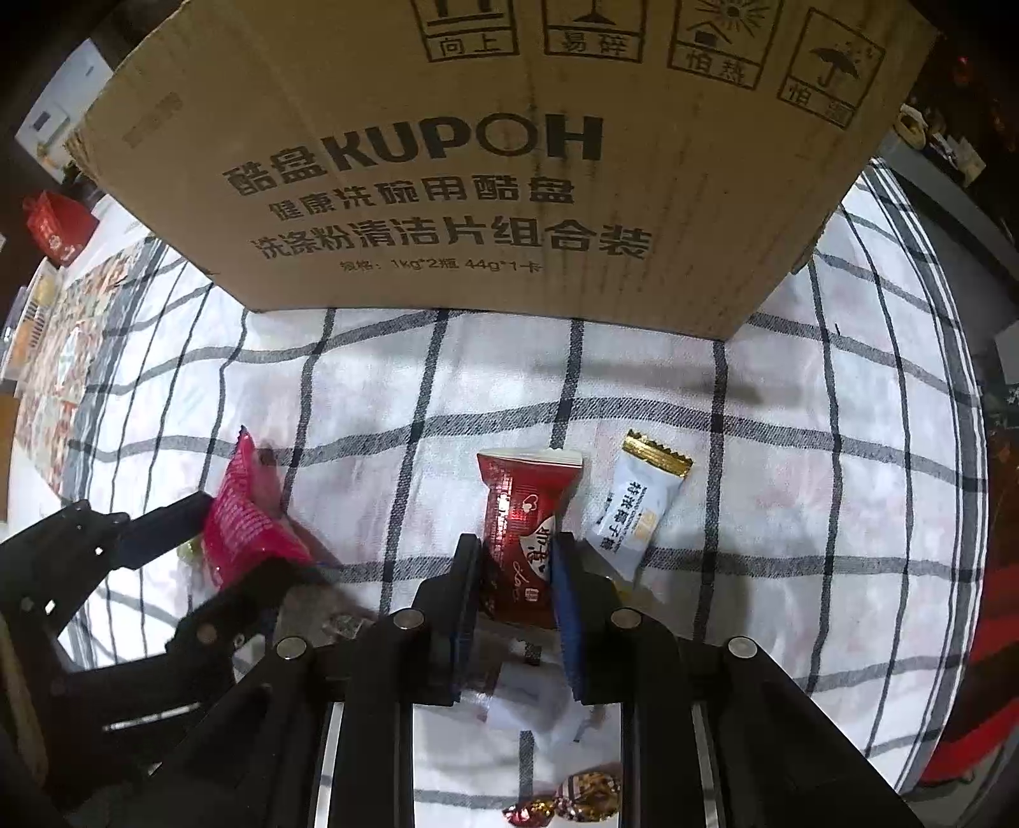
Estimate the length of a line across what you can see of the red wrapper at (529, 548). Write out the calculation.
Actual size ≈ 5.7 cm
Endpoints: (529, 451), (529, 625)
Apparent size = 625 - 451 = 174 px
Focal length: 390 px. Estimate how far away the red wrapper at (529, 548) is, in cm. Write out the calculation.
Depth = focal length * actual size / apparent size = 390 * 5.7 / 174 = 12.8 cm
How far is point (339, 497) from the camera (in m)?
0.15
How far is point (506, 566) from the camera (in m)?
0.11
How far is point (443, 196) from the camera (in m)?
0.09
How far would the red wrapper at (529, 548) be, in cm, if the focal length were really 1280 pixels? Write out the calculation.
Depth = focal length * actual size / apparent size = 1280 * 5.7 / 174 = 41.9 cm
